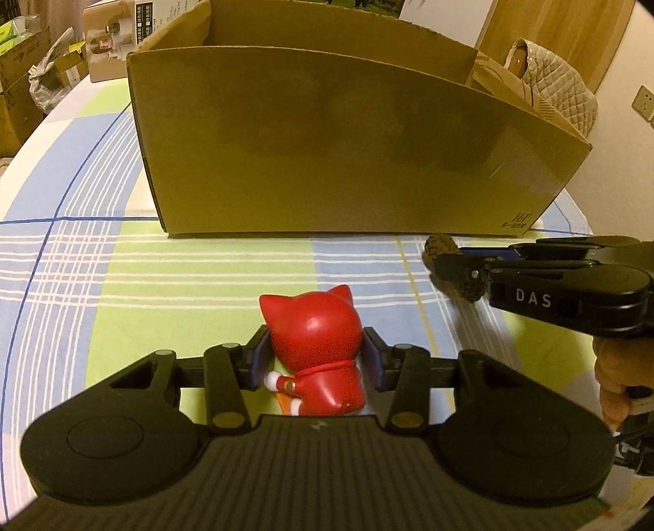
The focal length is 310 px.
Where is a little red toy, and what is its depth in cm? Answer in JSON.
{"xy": [316, 332], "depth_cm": 12.7}
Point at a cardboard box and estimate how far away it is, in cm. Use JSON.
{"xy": [307, 117], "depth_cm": 13.7}
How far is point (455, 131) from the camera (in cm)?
15.3
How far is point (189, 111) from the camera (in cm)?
12.3
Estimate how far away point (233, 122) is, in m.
0.134
